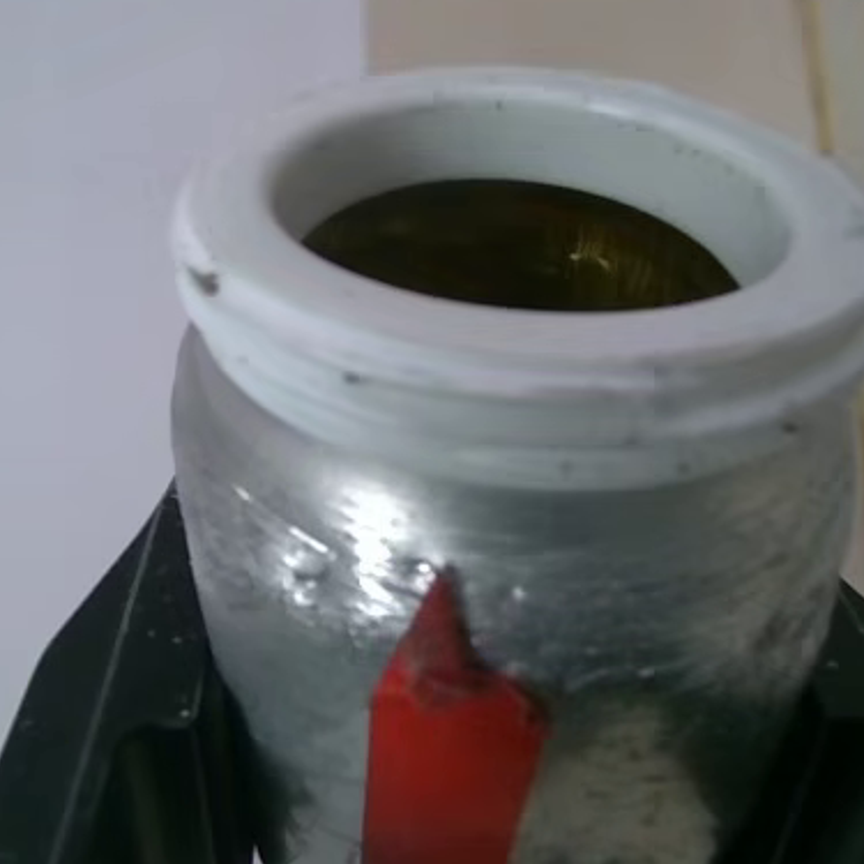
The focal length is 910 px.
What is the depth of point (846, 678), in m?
0.064
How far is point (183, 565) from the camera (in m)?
0.071
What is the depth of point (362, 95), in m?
0.063
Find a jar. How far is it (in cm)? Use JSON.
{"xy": [639, 517], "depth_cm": 5.3}
